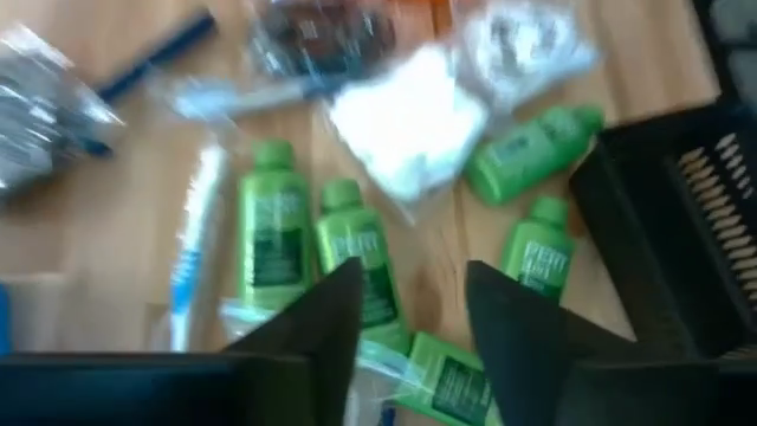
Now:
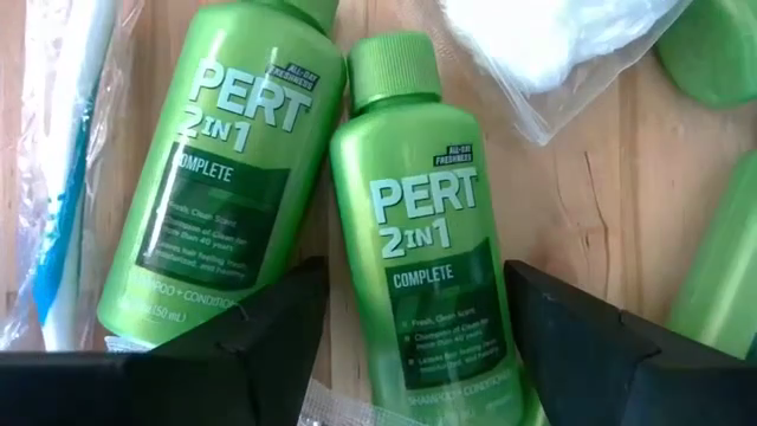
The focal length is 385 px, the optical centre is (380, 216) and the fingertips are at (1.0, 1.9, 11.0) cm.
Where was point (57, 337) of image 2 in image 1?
[184, 332]
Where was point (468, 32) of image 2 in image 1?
[376, 175]
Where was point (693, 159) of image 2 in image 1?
[493, 232]
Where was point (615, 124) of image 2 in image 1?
[452, 217]
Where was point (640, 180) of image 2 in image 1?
[468, 243]
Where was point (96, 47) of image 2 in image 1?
[210, 193]
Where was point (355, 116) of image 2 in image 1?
[323, 210]
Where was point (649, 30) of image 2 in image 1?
[453, 174]
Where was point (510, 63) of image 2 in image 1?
[394, 189]
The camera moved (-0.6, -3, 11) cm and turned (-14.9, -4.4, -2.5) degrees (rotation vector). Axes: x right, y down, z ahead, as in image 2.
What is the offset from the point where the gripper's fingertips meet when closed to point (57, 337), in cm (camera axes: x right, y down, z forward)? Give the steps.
Same point in image 1: (184, 332)
Lens distortion: small
Corrected for the turn = (184, 332) rotated by (14.9, 4.4, 2.5) degrees = (224, 219)
Shift in x = 224 - 57 = 167 px
Pixels from centre = 224 - 380 = -156 px
Depth = (focal length * move right - pixels from centre * move ahead) / shift = (385 * (-0.6) - (-156) * 11) / 167 = (-231 - (-1716)) / 167 = 1485 / 167 = 8.9 cm
Right of the camera ~ -7.6 cm
Down from the camera ~ 2.9 cm
Offset = (right, down, depth) - fingertips = (-7.6, 2.9, 8.9) - (1.0, 1.9, 11.0) = (-8.6, 1.0, -2.1) cm
Between the fingers? no
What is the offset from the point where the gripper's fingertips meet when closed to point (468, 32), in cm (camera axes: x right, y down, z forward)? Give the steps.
Same point in image 1: (376, 175)
Lens distortion: small
Corrected for the turn = (376, 175) rotated by (14.9, 4.4, 2.5) degrees = (411, 69)
Shift in x = 411 - 468 = -57 px
Pixels from centre = 411 - 380 = 31 px
Depth = (focal length * move right - pixels from centre * move ahead) / shift = (385 * (-0.6) - 31 * 11) / (-57) = (-231 - 341) / (-57) = -572 / (-57) = 10.0 cm
Right of the camera = (x - centre x) * depth / focal length = (468 - 380) * 10.0 / 385 = 2.3 cm
Down from the camera = (y - centre y) * depth / focal length = (32 - 216) * 10.0 / 385 = -4.8 cm
Offset = (right, down, depth) - fingertips = (2.3, -4.8, 10.0) - (1.0, 1.9, 11.0) = (1.3, -6.7, -1.0) cm
Between the fingers? no
